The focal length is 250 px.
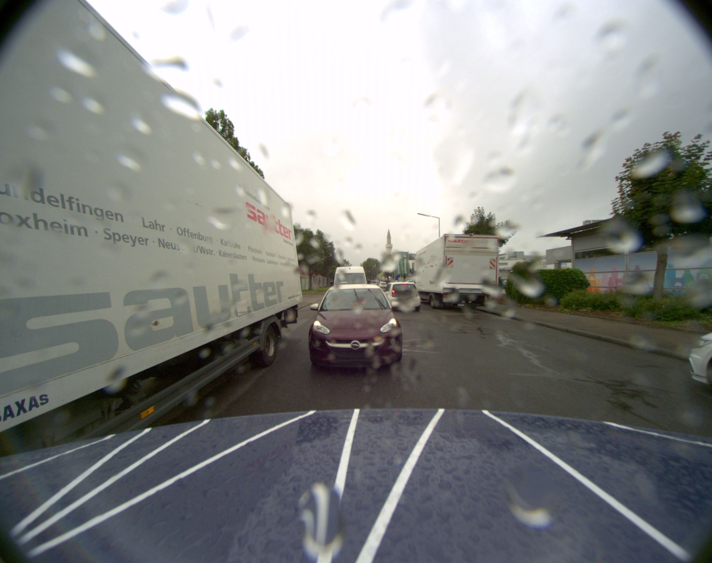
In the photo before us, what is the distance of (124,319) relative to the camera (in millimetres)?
1836

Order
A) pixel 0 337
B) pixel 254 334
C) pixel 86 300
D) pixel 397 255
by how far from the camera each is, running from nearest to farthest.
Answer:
pixel 0 337
pixel 86 300
pixel 254 334
pixel 397 255

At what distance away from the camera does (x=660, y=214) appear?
8296 millimetres

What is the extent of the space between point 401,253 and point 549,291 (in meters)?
35.2

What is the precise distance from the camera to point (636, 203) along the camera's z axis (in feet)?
29.8

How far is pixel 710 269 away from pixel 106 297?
20656 millimetres

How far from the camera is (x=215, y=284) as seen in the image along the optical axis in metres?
3.02

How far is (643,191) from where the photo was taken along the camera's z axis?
890 cm

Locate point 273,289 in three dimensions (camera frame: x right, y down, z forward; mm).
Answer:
(-1673, 107, 4984)

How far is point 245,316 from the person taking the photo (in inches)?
146

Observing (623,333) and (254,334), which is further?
(623,333)

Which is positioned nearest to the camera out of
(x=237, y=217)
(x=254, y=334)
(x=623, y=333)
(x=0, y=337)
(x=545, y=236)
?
(x=0, y=337)

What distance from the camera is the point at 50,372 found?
4.54ft

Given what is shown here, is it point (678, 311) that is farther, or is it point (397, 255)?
point (397, 255)

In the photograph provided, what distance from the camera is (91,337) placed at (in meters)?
1.62

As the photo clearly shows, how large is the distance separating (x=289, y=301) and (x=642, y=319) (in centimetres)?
1150

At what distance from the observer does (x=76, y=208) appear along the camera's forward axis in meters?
1.62

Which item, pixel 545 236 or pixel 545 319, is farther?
pixel 545 236

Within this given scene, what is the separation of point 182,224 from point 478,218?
73.9ft

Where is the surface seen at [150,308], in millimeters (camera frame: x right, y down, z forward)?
(-1708, 201, 2060)

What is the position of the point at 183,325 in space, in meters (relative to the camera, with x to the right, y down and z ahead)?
(-1.70, 0.40, 2.43)

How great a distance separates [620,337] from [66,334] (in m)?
10.6

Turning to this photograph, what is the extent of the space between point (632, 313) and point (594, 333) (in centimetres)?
261
